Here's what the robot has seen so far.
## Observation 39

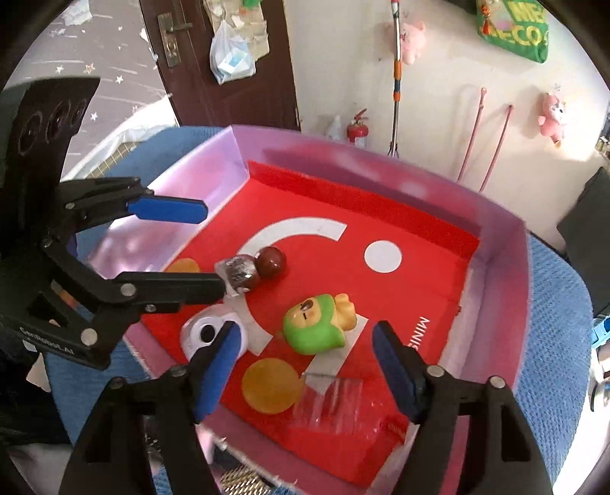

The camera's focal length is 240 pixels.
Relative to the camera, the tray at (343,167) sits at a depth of 19.6 centimetres.
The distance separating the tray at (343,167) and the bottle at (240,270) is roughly 12.7 centimetres.
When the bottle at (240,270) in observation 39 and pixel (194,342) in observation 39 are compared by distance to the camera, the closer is pixel (194,342) in observation 39.
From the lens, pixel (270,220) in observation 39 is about 23.1 centimetres away.
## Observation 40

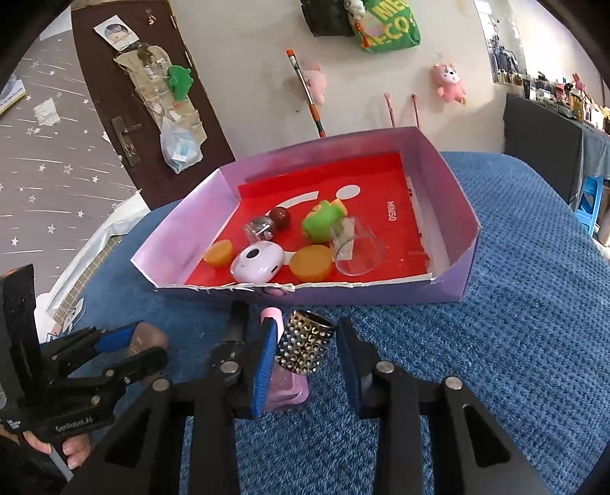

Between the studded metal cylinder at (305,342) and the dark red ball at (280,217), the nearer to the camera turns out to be the studded metal cylinder.
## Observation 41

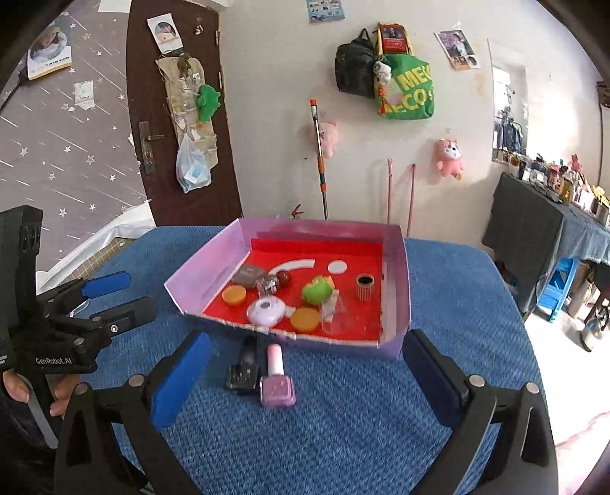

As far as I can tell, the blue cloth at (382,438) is 16.9 centimetres from the camera.
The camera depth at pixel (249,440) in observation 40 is 11.9 centimetres.
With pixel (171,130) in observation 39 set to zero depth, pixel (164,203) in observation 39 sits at -31.5 centimetres.
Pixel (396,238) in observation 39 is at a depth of 19.8 centimetres.
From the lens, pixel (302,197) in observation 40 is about 31.7 centimetres away.
